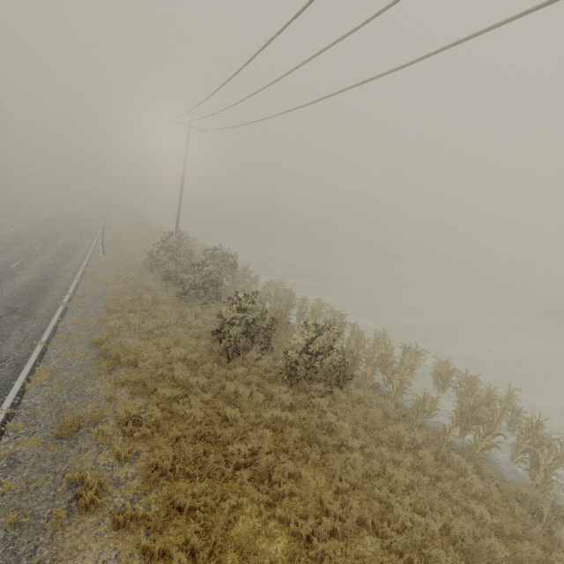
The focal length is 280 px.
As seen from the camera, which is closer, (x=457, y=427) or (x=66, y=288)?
(x=457, y=427)

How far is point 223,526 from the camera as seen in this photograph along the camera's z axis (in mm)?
5922

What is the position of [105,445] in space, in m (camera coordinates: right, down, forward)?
(-4.72, 4.37, 7.54)

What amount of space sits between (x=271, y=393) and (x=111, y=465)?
5.29 m

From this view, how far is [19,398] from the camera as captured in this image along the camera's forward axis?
27.7 feet

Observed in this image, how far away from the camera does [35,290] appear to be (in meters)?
15.6

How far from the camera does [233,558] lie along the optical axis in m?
5.69

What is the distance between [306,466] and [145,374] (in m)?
6.02

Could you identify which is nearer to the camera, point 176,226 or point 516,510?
point 516,510

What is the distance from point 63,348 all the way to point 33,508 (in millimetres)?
6849

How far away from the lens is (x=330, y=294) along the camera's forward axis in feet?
91.2

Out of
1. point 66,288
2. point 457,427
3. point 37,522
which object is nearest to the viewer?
point 37,522

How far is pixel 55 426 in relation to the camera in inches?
308

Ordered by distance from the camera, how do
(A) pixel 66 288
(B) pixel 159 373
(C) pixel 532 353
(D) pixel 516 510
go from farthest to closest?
(C) pixel 532 353
(A) pixel 66 288
(B) pixel 159 373
(D) pixel 516 510

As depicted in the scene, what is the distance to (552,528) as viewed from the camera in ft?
23.3

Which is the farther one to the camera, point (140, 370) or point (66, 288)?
point (66, 288)

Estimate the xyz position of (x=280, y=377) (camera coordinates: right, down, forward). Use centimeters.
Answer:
(-5, 377, 1111)

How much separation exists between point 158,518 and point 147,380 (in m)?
4.58

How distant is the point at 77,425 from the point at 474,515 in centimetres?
1105

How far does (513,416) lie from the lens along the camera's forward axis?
1137 cm

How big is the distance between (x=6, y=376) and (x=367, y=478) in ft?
38.2
